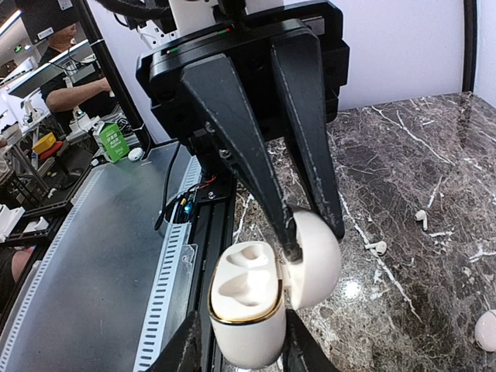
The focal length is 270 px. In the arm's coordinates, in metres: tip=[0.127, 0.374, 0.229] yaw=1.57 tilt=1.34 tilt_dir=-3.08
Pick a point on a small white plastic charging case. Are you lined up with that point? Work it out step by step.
Small white plastic charging case: pixel (250, 280)
Spot straight below the gripper: (241, 321)
Offset right in the image ≈ 0.010 m
Offset up in the image ≈ 0.003 m
Image right, in the arm's axes = (cos(yaw), sin(yaw)) = (cos(1.57), sin(1.57)) = (0.001, 1.000)
Image up, in the arm's axes = (-sin(yaw), cos(yaw)) = (-1.000, 0.001)
Move = offset right × image right + offset up × image up = 0.010 × (0.001, 1.000) + 0.003 × (-1.000, 0.001) = (-0.003, 0.010) m
Target = tip + move = (0.127, 0.374) + (-0.003, 0.010) = (0.124, 0.384) m
Length of the move = √((-0.003)² + 0.010²) = 0.010 m
Lined up (within 0.02 m)? 0.010 < 0.02, so yes
